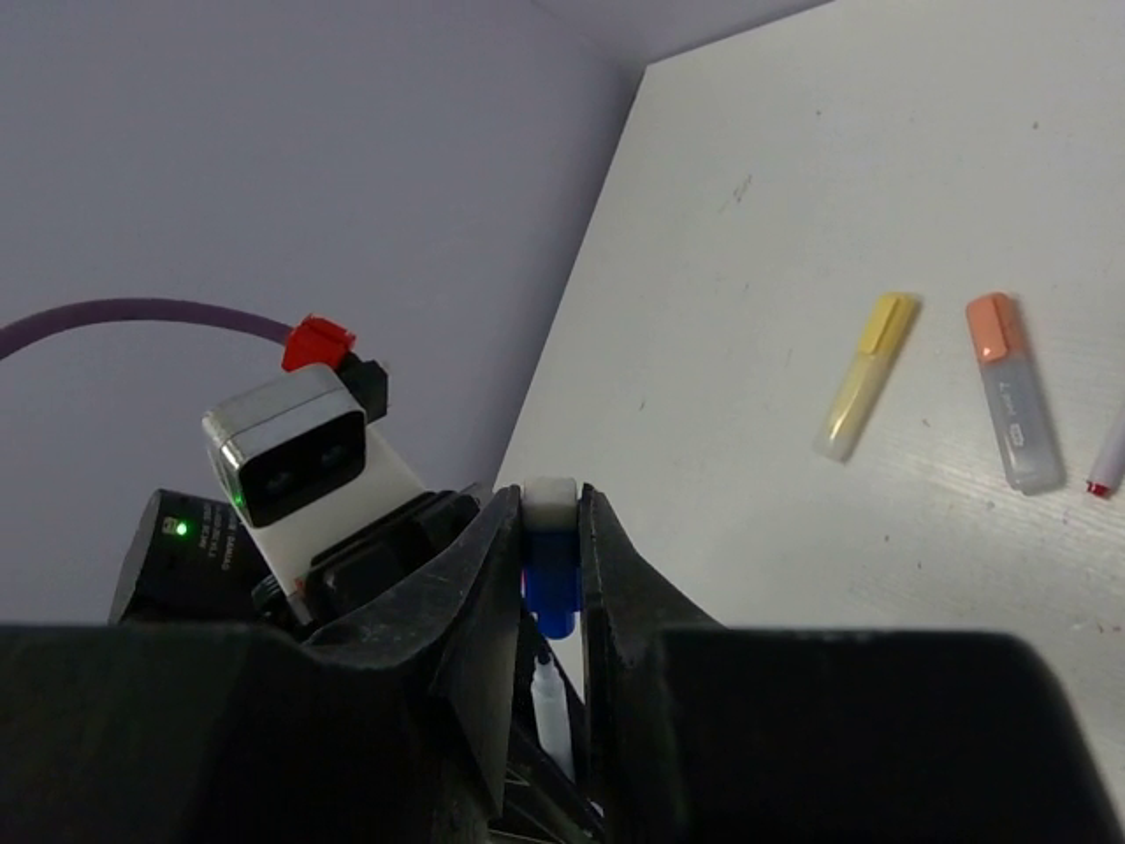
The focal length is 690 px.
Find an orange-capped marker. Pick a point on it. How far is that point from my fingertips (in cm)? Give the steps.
Where the fingertips would meet: pixel (551, 504), depth ≈ 14.9 cm
Orange-capped marker: pixel (1013, 387), depth ≈ 37.9 cm
Forward = object depth − fingertip depth = 37.9 − 14.9 = 23.0 cm
Right of the fingertips ≈ 24.7 cm
Down from the fingertips ≈ -3.5 cm
Distance = √(forward² + right² + down²) = √(23.0² + 24.7² + (-3.5)²) = 33.9 cm
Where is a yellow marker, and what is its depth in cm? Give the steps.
Location: (867, 396)
Opposite edges: (828, 455), (902, 294)
Apparent span = √((902 − 828)² + (455 − 294)²) = 177 px
Actual span ≈ 11.6 cm
Depth = focal length × actual span ÷ apparent span = 690 × 11.6 ÷ 177 = 45.2 cm
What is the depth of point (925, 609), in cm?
39.7
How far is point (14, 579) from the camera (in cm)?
65.6
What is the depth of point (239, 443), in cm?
19.5
